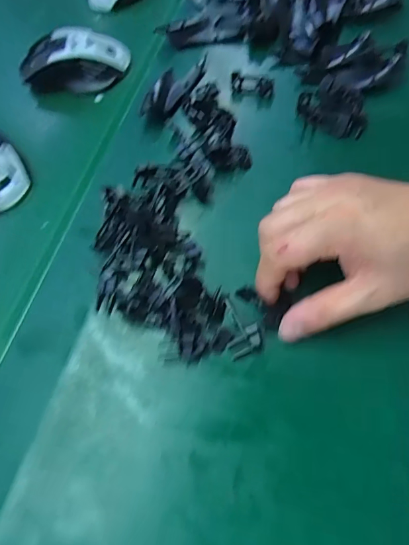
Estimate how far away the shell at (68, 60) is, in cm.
41.7
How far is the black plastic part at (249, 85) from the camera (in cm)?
39.7
